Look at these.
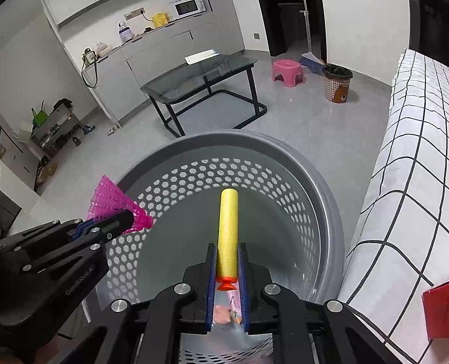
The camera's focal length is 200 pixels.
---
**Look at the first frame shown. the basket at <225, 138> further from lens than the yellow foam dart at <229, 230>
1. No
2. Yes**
2.

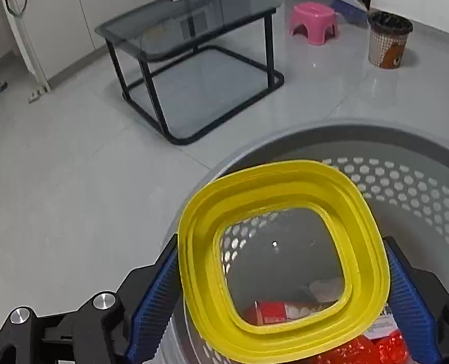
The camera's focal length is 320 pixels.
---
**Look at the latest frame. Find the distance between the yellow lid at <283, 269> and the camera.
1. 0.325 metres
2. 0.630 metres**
1.

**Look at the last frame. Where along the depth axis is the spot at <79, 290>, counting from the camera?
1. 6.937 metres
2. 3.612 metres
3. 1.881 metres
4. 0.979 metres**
4.

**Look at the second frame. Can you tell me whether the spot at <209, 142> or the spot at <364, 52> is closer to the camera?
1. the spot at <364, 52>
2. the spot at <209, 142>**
2.

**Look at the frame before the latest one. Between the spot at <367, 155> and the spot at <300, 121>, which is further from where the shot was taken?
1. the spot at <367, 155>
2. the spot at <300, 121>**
2.

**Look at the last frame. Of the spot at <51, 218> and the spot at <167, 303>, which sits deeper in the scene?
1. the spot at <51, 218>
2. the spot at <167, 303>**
1.

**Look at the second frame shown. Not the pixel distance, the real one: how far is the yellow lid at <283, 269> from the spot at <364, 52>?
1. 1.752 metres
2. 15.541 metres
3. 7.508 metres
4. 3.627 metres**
1.

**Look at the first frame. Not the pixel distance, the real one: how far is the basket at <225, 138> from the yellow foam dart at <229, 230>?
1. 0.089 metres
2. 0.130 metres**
2.

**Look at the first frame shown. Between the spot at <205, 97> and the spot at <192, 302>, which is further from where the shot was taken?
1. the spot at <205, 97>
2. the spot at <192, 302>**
1.

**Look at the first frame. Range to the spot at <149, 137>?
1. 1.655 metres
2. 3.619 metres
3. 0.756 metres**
1.

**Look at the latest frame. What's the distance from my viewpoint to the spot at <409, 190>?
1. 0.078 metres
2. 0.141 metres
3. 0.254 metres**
3.

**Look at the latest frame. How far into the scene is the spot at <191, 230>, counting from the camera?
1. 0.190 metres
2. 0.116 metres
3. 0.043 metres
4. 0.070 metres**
2.

